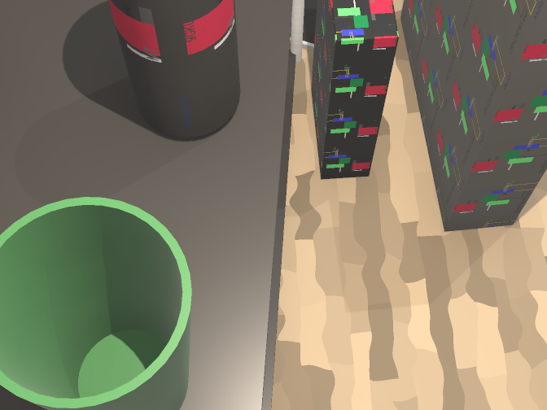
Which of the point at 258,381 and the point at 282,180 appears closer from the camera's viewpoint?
the point at 258,381

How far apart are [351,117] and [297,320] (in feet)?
0.51

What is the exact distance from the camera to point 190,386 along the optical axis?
38.4 centimetres

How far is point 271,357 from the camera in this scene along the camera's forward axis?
622 millimetres

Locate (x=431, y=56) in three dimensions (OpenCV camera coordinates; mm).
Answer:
(120, -113, 662)

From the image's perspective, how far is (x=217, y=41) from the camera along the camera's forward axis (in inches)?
14.73

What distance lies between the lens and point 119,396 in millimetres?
271

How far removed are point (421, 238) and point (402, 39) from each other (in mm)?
187

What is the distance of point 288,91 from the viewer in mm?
717

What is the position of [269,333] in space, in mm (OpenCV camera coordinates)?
(-3, 93, 630)

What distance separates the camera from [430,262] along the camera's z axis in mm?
666

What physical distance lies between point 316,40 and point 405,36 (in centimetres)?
12.5

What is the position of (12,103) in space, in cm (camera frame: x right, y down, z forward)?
(-13.2, -5.1, 44.6)

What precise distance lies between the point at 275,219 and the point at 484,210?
27.5cm

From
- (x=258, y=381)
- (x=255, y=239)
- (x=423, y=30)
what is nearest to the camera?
(x=258, y=381)

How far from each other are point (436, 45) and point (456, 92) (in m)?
0.06

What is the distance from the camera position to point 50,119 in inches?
17.41

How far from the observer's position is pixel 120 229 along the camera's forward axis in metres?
0.31

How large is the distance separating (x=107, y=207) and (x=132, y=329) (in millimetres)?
107

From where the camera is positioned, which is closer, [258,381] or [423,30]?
[258,381]

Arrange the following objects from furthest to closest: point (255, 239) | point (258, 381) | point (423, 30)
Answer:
point (423, 30)
point (255, 239)
point (258, 381)

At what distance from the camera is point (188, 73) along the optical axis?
38.3 centimetres
